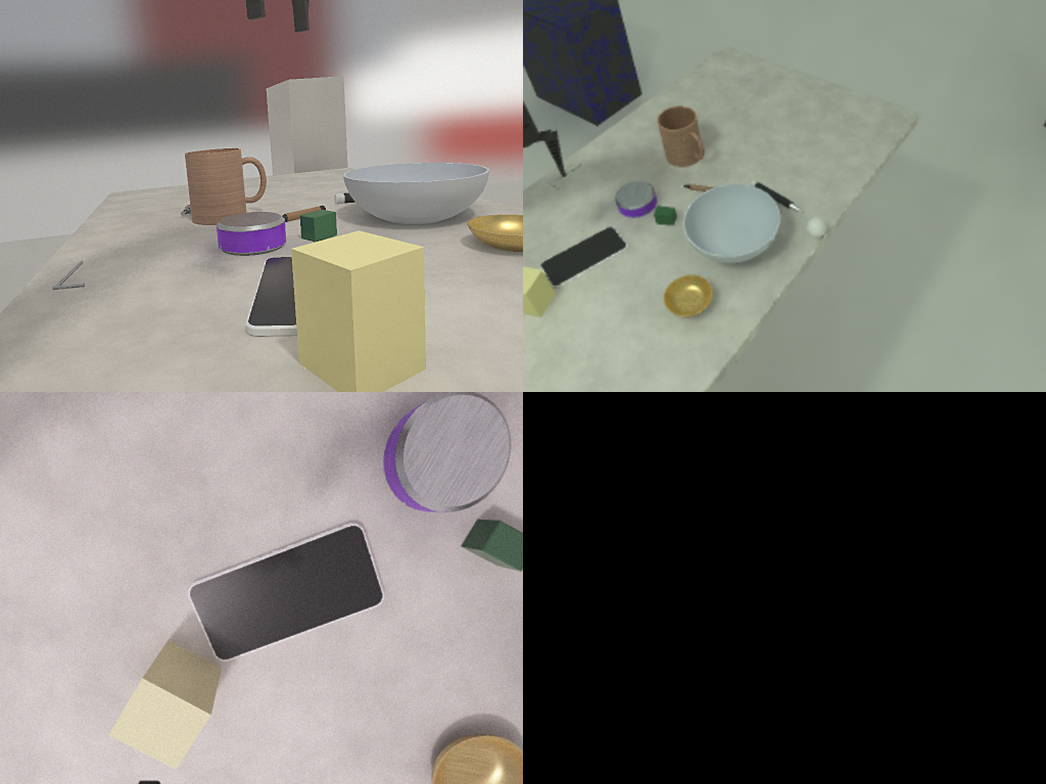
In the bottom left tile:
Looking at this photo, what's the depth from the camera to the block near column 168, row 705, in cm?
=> ~25.7 cm
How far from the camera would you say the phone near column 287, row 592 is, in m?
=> ~0.310 m
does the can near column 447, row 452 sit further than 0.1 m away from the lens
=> yes
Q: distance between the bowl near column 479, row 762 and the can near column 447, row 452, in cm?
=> ~29.6 cm
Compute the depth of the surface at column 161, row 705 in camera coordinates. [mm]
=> ~257 mm
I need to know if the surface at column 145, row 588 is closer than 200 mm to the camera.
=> no
